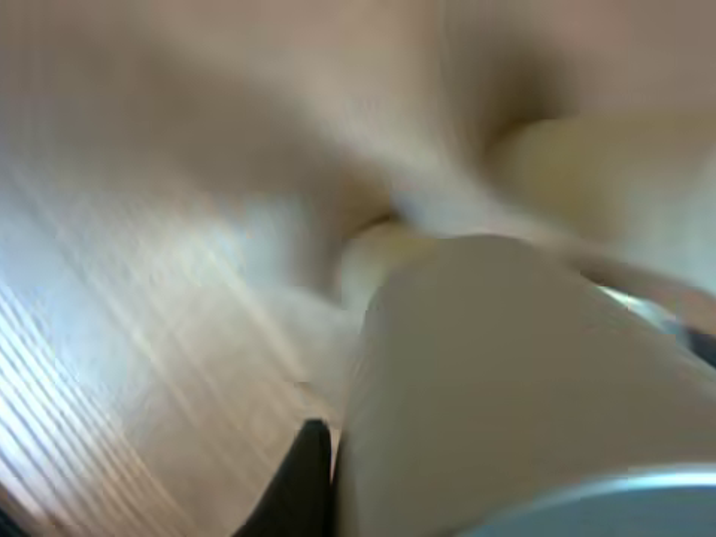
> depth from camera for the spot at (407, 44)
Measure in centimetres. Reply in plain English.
29.3 centimeters from the camera.
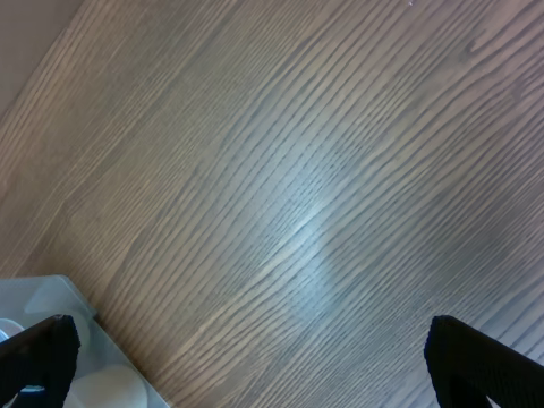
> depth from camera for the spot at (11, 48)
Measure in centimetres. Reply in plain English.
40.6 centimeters from the camera.
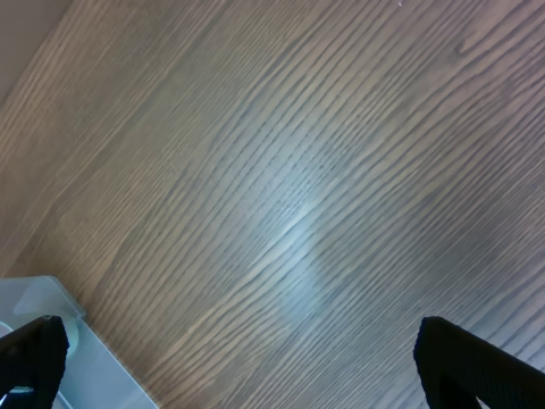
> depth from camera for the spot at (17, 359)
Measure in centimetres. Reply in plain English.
7.1 centimeters from the camera.
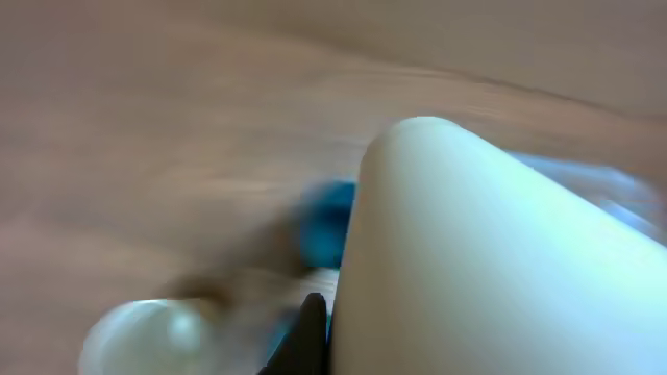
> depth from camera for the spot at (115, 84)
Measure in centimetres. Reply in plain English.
50.7 centimeters from the camera.
